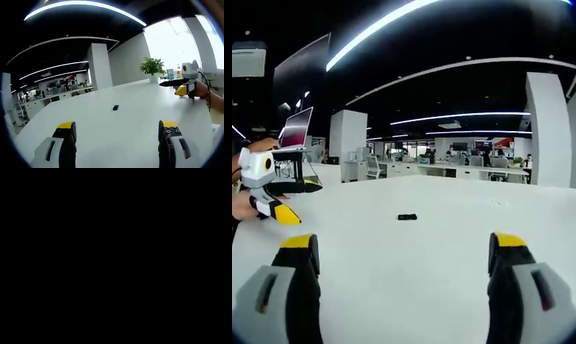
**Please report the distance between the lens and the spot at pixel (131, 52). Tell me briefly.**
The depth is 2683 mm.

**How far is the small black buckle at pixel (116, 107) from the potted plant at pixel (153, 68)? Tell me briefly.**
Best guess: 788 mm.

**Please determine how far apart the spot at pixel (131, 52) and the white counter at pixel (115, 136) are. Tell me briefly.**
That's roughly 3044 mm.

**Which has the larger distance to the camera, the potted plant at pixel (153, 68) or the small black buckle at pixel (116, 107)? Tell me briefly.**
Farther: the potted plant

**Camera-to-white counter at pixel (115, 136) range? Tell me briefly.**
Its depth is about 147 mm.

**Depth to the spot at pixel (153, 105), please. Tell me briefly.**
It's about 274 mm away.

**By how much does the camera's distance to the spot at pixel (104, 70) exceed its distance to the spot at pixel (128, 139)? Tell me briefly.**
I'd say 2662 mm.

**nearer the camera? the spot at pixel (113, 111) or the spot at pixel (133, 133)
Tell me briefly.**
The spot at pixel (133, 133) is closer.

